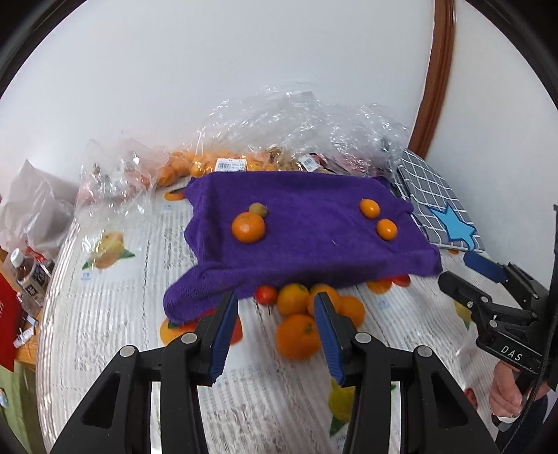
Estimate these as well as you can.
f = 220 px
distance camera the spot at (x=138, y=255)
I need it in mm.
~237 mm.

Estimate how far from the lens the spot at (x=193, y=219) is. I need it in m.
~0.248 m.

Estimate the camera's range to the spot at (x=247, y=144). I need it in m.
~0.396 m.

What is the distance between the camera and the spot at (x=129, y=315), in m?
~0.181 m.

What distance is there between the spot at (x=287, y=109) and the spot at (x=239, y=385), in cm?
~48.0 cm.

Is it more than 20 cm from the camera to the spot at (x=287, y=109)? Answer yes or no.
Yes.

